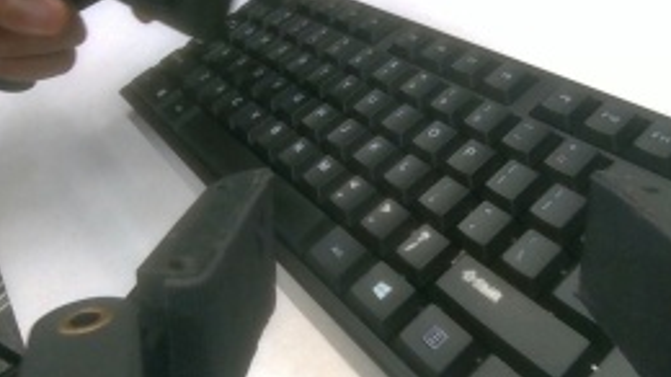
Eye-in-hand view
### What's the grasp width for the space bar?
Around 1.6 cm.

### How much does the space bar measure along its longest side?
Around 4.3 cm.

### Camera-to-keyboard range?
Around 21.1 cm.

